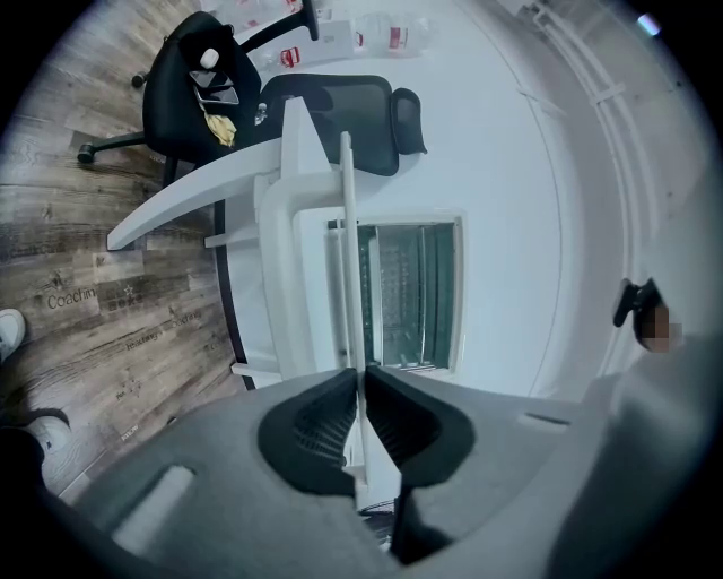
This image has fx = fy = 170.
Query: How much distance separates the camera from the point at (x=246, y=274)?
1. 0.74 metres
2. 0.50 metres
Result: 1
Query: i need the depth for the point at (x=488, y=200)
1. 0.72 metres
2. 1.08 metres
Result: 1
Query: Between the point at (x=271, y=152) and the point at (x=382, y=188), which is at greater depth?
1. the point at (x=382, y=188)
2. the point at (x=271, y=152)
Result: 1
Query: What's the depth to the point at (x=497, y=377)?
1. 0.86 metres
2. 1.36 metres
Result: 1
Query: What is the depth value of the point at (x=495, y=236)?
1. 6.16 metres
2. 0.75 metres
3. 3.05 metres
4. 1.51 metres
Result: 2
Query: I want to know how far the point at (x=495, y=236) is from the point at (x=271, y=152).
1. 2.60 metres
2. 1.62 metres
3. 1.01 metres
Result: 3
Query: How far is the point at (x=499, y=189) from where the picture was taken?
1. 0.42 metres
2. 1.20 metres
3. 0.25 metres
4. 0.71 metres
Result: 4
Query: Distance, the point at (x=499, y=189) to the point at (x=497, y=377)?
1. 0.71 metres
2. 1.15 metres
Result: 2
